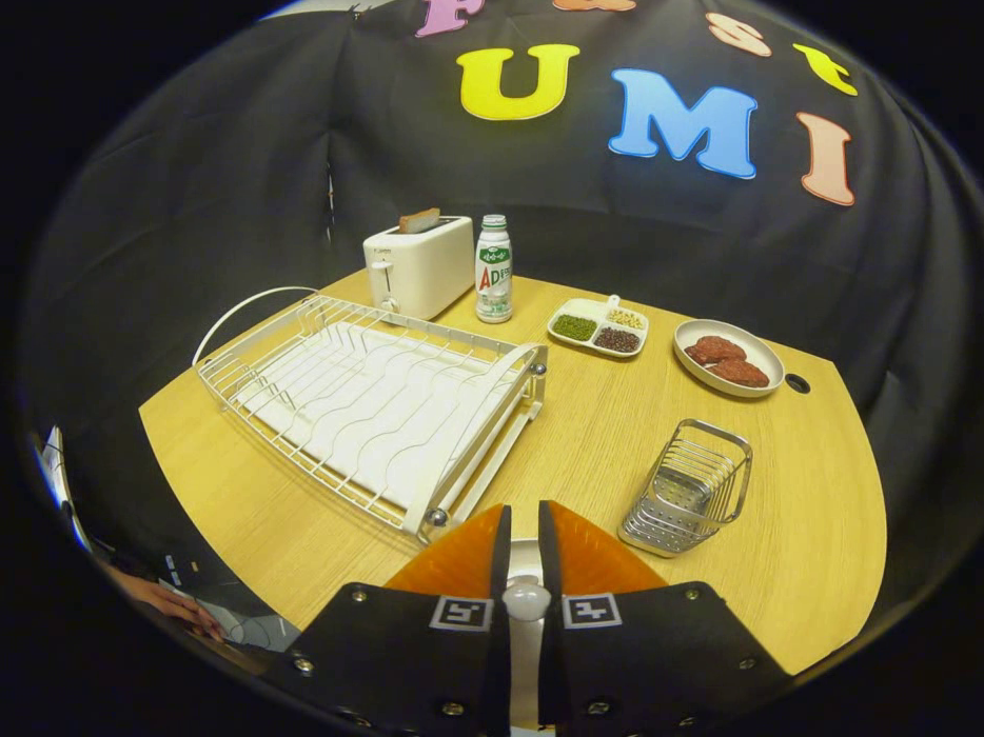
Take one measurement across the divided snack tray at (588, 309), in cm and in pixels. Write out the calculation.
Real span ~ 16.0 cm
Edge pixels: (556, 308), (646, 335)
Span in pixels = sqrt((646 - 556)**2 + (335 - 308)**2) = 94 px
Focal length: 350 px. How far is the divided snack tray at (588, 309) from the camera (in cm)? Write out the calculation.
Distance = focal length * real span / span in pixels = 350 * 16.0 / 94 = 59.6 cm
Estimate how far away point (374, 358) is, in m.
0.44
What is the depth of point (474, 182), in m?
0.68
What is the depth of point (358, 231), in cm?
81.4
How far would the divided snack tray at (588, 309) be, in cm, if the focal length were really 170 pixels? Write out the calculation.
Distance = focal length * real span / span in pixels = 170 * 16.0 / 94 = 28.9 cm
